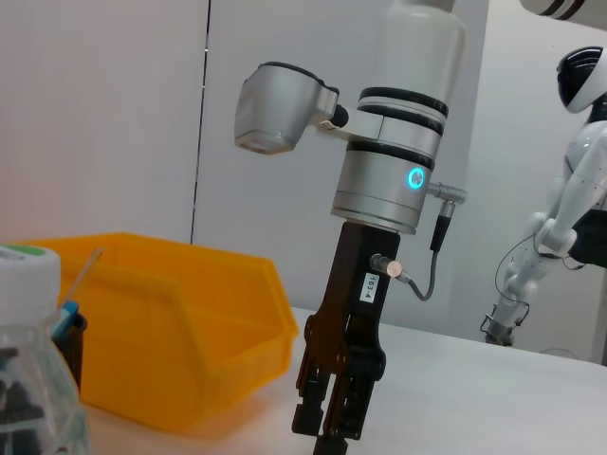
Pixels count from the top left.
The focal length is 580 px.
distance camera to the yellow bin at (141, 321)	0.42 m.
more remote of point (572, 212) and point (57, 268)	Point (572, 212).
measured depth of point (542, 343)	2.37 m.
far object point (466, 294) vs point (132, 241)	Point (466, 294).
point (541, 286) camera depth	2.35 m.
viewer distance to point (169, 133)	0.81 m.
